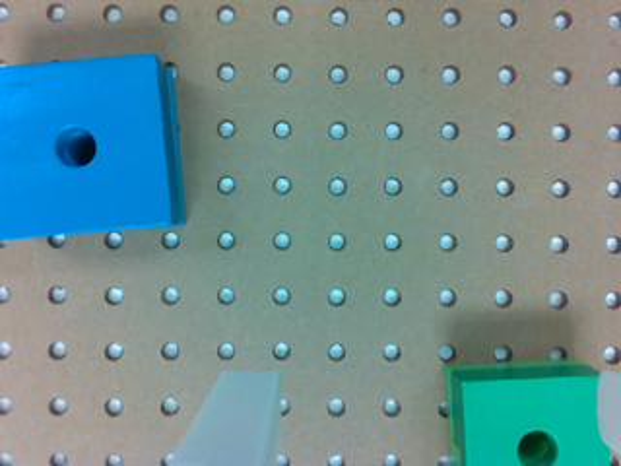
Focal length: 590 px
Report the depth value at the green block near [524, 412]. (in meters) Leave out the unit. 0.244
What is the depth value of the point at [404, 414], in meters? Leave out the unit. 0.275
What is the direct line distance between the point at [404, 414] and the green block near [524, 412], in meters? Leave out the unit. 0.055
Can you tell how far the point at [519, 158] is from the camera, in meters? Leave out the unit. 0.272
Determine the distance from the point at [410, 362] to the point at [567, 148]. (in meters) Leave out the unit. 0.121
